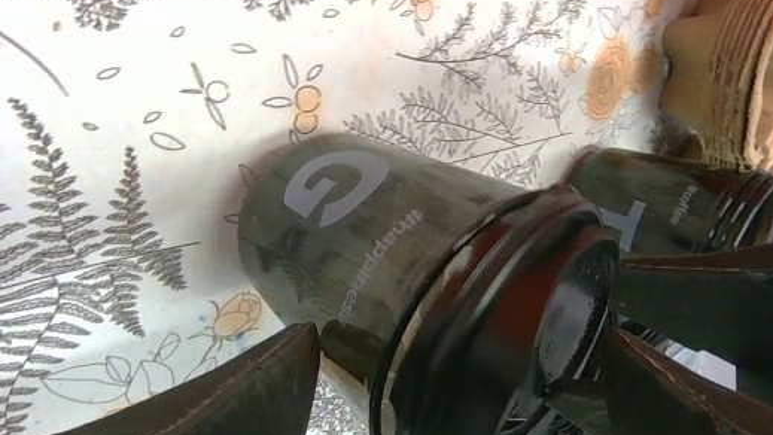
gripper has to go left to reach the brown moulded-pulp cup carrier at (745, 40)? No.
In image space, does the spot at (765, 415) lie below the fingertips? Yes.
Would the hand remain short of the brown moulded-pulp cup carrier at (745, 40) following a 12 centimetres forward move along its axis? Yes.
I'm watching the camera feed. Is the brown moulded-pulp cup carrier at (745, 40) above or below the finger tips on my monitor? Above.
